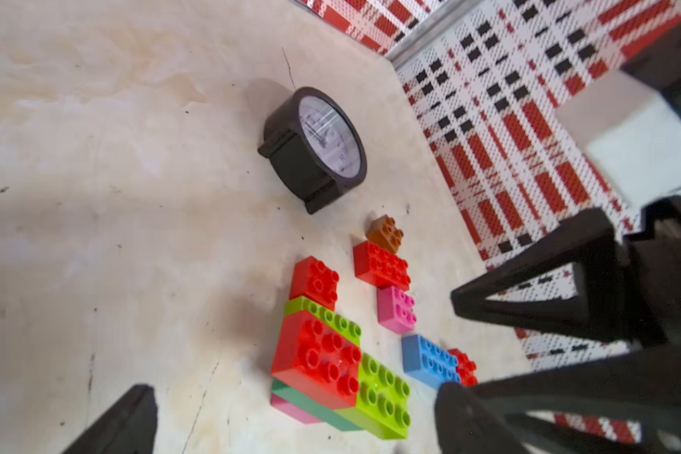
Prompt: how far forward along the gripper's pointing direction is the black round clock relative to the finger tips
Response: 0.223 meters

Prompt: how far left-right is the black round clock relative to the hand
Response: 0.012 meters right

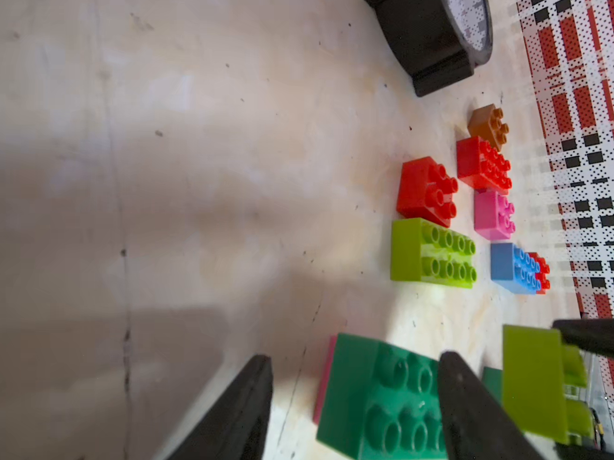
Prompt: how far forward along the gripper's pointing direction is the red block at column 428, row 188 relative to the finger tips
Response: 0.101 meters

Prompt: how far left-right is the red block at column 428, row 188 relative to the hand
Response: 0.044 meters right

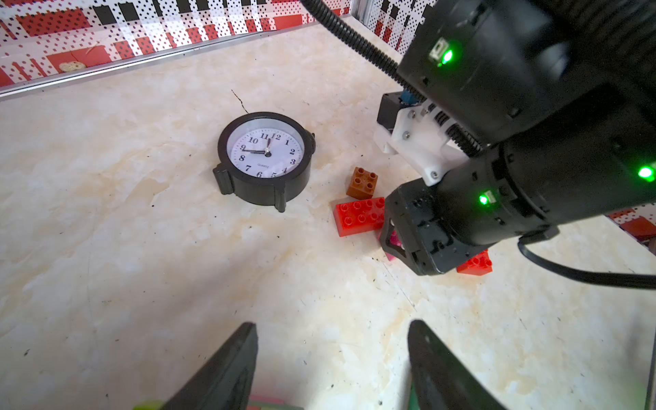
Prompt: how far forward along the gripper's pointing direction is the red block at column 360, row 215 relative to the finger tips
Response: 0.165 meters

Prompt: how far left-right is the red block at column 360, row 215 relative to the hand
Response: 0.034 meters right

